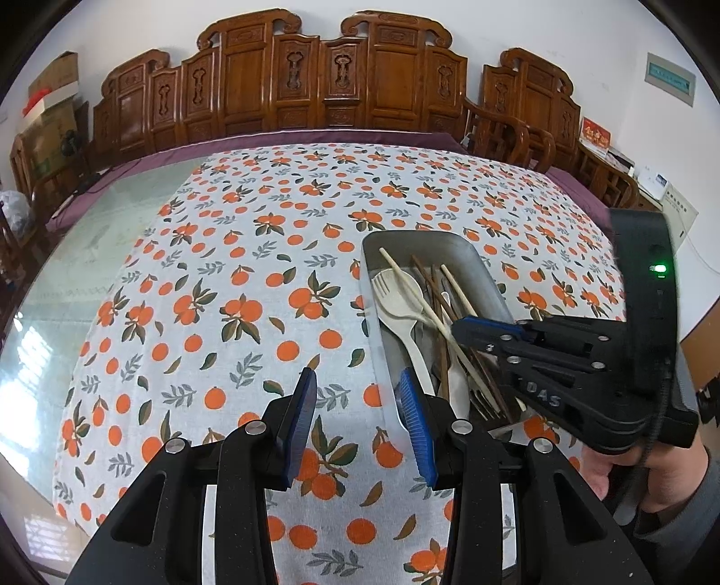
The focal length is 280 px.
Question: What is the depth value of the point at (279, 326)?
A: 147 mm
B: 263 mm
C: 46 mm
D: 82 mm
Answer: B

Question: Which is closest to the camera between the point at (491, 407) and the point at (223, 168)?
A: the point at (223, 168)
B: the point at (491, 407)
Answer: B

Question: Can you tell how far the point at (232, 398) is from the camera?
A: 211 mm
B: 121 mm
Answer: A

